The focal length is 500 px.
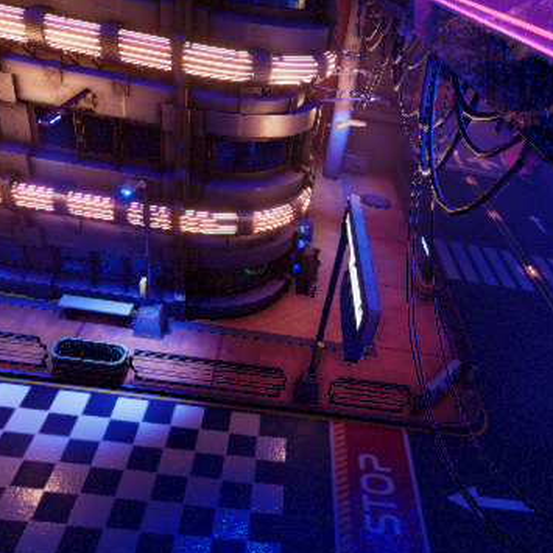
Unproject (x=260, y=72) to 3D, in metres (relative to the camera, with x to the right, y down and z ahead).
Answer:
(-0.36, -5.46, 15.04)

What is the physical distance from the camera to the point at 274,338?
19445 millimetres

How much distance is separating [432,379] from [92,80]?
15.0 meters

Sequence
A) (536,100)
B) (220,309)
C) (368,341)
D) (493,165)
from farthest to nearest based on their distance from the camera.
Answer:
(493,165), (220,309), (368,341), (536,100)

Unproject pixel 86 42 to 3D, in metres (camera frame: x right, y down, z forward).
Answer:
(-4.85, -5.85, 14.53)

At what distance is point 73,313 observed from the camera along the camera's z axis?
62.4 feet

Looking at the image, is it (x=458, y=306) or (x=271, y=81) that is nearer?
(x=271, y=81)

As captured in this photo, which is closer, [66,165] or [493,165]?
[66,165]

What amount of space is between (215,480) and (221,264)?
26.2 feet

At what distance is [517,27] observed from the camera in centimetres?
635

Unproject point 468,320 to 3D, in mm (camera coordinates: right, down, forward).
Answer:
(9102, 2163, 23028)

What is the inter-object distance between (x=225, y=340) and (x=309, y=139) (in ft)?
26.6

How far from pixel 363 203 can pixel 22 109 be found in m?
20.7

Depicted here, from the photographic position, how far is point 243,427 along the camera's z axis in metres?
15.6

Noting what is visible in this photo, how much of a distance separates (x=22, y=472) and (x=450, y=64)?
555 inches

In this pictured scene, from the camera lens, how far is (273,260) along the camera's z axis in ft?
70.1

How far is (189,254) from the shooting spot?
18.3 meters

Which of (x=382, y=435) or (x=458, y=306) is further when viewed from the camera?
(x=458, y=306)

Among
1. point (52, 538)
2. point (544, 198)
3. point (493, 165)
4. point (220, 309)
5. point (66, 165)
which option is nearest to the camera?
point (52, 538)

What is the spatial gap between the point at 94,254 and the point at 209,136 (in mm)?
6412

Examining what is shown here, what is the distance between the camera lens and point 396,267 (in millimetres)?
26043

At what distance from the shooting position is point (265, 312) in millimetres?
20921

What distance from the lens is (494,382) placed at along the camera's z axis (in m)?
19.3
